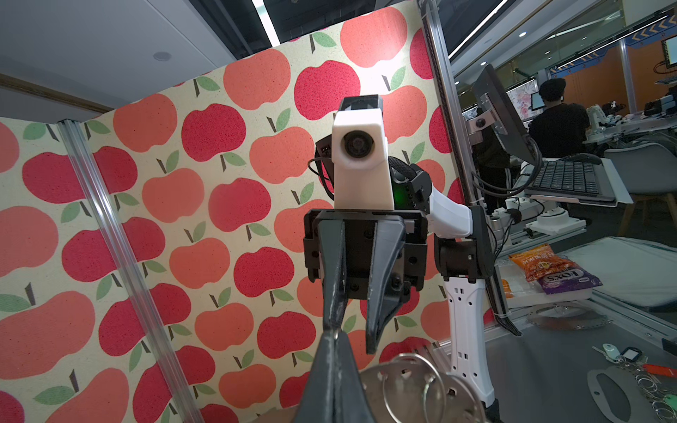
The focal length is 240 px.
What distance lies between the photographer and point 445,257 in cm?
45.5

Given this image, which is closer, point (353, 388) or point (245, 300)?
point (353, 388)

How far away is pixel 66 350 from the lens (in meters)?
0.528

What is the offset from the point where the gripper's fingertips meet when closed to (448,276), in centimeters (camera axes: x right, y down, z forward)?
(22.5, 7.6, 36.7)

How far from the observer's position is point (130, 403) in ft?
2.020

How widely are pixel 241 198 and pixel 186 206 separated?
0.537 feet

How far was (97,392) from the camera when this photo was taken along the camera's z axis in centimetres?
55.9

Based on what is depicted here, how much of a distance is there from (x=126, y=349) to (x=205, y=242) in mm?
327

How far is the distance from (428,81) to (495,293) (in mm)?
621

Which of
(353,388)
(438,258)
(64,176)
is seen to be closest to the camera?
(353,388)

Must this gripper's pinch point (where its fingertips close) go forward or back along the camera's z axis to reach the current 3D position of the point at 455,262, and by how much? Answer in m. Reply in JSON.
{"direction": "forward", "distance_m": 0.355}

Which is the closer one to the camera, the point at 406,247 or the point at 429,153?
the point at 406,247

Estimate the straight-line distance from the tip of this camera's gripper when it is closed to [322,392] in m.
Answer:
0.030

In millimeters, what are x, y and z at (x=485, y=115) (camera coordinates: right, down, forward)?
(410, -231, 636)

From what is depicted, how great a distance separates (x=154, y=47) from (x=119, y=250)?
2.254 meters

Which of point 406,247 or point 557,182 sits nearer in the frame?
point 406,247

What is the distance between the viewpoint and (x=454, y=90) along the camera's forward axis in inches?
25.82

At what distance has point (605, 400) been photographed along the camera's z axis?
0.475m

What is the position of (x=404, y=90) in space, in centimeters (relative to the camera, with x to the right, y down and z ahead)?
(20.4, -31.1, 67.6)

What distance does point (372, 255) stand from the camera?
162mm

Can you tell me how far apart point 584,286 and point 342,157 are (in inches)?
37.24

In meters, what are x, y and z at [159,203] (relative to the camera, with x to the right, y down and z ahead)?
(-0.511, -0.009, 0.697)

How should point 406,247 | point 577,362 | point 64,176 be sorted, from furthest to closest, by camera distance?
point 64,176, point 577,362, point 406,247

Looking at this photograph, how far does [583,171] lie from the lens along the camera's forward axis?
2.091 feet

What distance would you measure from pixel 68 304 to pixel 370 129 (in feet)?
2.643

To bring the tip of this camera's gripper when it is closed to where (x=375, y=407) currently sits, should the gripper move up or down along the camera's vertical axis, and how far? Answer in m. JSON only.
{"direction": "down", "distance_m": 0.237}

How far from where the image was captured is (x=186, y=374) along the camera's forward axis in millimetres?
756
